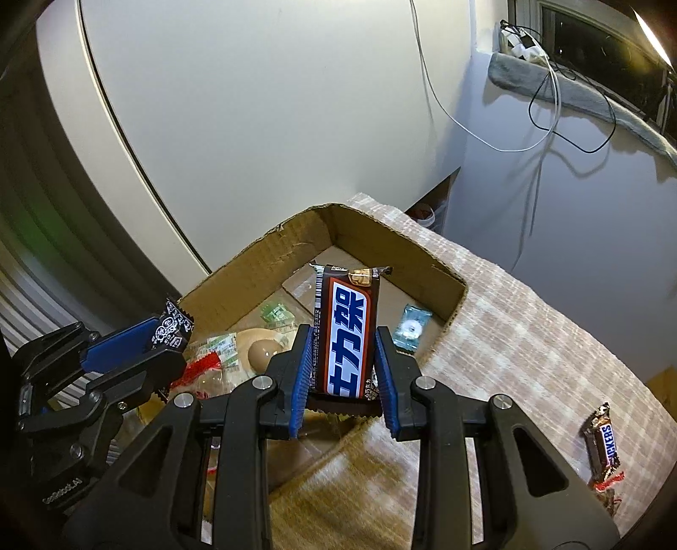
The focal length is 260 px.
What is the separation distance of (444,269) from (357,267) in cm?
10.3

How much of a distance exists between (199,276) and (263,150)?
0.485 ft

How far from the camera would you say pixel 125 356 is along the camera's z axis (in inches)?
3.75

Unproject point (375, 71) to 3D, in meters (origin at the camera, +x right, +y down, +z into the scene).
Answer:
(0.046, -0.253, 0.265)

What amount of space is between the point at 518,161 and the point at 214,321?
65.4cm

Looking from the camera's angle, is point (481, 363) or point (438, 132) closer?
point (481, 363)

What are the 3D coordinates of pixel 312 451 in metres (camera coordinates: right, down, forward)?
(-0.021, 0.142, 0.164)

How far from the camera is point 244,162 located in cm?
22.9

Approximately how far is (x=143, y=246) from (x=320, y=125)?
22.6 centimetres

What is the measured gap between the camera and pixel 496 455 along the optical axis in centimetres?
4.6

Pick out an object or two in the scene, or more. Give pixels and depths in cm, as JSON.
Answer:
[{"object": "light blue candy", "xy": [409, 330], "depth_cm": 21.1}, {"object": "checked cloth", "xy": [529, 339], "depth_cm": 19.3}]

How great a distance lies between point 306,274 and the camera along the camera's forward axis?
27.0cm

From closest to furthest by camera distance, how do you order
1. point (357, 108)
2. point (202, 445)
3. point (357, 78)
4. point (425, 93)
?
1. point (202, 445)
2. point (357, 78)
3. point (357, 108)
4. point (425, 93)

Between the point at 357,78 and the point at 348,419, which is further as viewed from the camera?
the point at 357,78

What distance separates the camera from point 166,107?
0.471ft

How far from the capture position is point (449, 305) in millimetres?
200

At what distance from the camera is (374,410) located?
4.22 inches

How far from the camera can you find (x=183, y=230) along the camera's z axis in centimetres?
21.7
